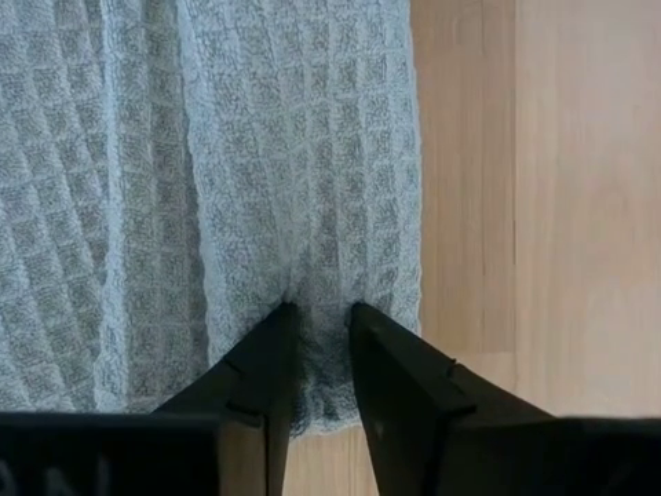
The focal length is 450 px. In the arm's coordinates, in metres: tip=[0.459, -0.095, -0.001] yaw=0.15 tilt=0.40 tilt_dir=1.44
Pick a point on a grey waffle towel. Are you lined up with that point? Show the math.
Grey waffle towel: pixel (145, 153)
Where the gripper would land: (323, 330)
Error right in the picture ~ -0.042 m
Error up in the picture ~ 0.042 m
Picture right, in the arm's axes = (cos(yaw), sin(yaw)) = (cos(0.15), sin(0.15)) = (0.989, 0.149)
Picture up, in the arm's axes = (-sin(yaw), cos(yaw)) = (-0.149, 0.989)
Move = error right * picture right + error up * picture up = -0.042 * (0.989, 0.149) + 0.042 * (-0.149, 0.989) = (-0.048, 0.035) m
New position = tip + move = (0.459, -0.095) + (-0.048, 0.035) = (0.411, -0.060) m
Distance to move = sqrt((-0.048)**2 + 0.035**2) = 0.059 m
Lined up (within 0.02 m)? 0.059 >= 0.02, so no
